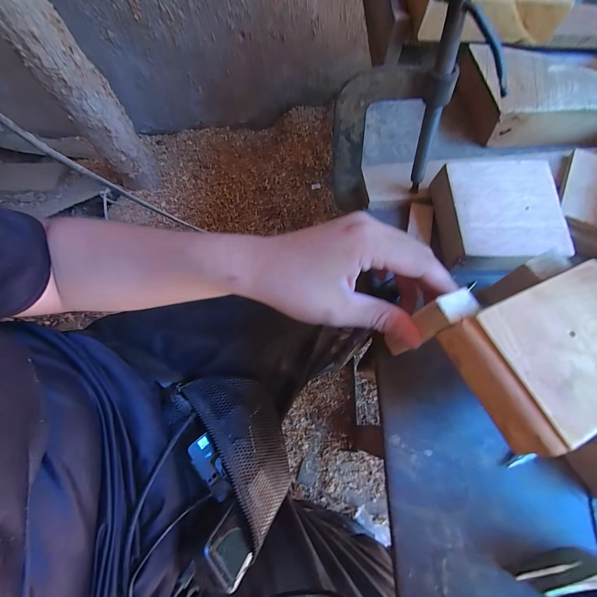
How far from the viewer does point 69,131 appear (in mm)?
871

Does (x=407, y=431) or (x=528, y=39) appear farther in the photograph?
(x=528, y=39)

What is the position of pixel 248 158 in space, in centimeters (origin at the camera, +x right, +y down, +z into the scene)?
(-19.7, -55.7, 116.0)

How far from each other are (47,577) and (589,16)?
80.4 cm

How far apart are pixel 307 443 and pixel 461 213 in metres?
0.79

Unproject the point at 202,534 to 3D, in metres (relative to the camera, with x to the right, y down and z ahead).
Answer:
(-0.096, 0.237, 0.294)

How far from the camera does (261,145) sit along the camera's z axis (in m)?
1.18

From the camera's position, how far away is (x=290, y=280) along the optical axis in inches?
7.42

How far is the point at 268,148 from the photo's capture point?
115.8cm

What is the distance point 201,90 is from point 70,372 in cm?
117.8

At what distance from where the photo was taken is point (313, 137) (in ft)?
3.64

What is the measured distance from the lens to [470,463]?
20.5 cm

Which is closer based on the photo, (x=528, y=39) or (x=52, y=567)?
(x=52, y=567)

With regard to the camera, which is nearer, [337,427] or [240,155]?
[337,427]

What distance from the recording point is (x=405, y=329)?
0.637 feet

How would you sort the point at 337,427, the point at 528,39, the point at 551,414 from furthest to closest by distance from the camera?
1. the point at 337,427
2. the point at 528,39
3. the point at 551,414

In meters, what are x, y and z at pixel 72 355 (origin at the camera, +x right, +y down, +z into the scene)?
(-0.241, 0.060, 0.312)

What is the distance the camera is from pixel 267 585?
0.32 metres

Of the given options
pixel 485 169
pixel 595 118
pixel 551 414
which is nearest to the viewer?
pixel 551 414

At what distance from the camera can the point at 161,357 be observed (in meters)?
0.36

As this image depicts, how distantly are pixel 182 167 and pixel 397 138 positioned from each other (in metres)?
1.02

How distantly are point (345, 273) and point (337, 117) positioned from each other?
0.14 m

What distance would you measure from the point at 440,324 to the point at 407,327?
0.077ft
